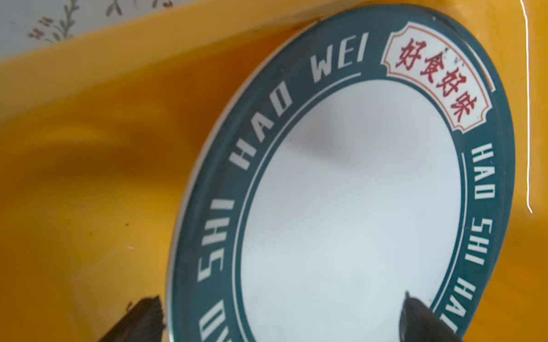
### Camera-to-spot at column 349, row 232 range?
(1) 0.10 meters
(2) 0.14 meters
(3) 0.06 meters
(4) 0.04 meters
2

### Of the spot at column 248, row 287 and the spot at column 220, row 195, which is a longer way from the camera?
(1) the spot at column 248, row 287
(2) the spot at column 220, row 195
1

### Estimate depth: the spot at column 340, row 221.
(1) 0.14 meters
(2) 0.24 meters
1

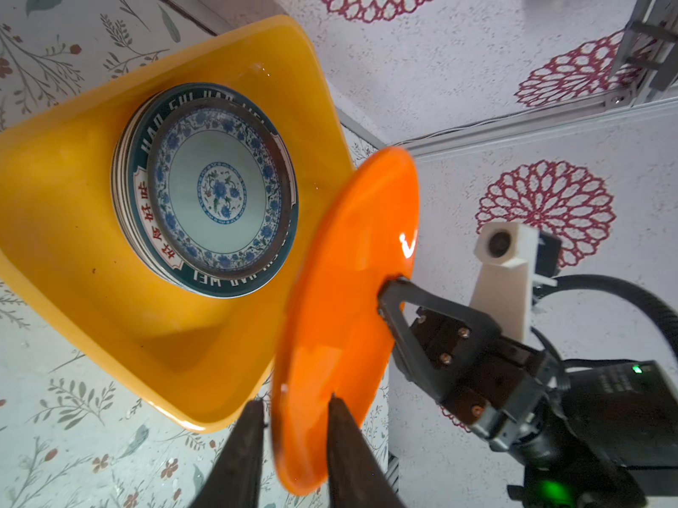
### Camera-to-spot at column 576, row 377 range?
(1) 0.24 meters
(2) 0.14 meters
1

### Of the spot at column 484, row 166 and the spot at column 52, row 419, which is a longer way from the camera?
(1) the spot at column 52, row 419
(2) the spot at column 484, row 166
2

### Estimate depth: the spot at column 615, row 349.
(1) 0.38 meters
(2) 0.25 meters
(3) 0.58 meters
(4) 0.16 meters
3

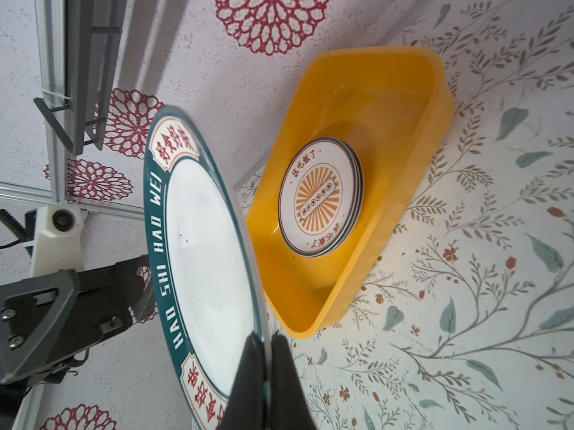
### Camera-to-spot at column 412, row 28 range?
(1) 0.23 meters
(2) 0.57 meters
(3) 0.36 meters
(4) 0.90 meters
3

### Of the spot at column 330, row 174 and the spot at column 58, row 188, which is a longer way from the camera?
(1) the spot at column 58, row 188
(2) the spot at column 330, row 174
1

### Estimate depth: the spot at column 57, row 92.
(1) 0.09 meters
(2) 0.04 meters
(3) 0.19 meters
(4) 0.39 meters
4

